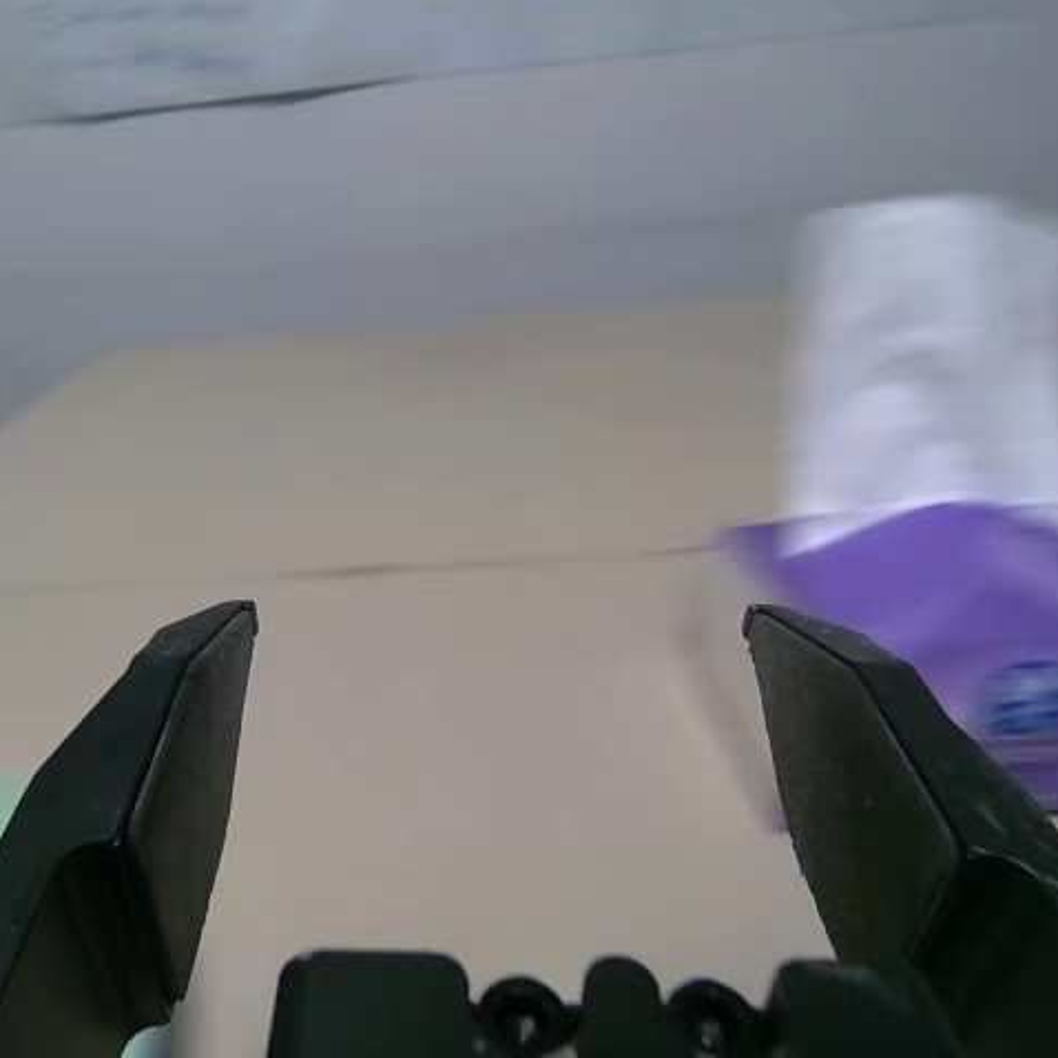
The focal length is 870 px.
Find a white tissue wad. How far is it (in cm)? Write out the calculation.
Pixel: (937, 366)
Edges: (926, 200), (946, 502)
Size in pixels = √((946 - 926)² + (502 - 200)²) = 303 px
True size ≈ 8.7 cm
Distance = focal length · true size / size in pixels = 870 · 8.7 / 303 = 25.0 cm
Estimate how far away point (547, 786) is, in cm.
27.8
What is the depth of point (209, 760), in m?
0.101
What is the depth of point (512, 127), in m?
1.141
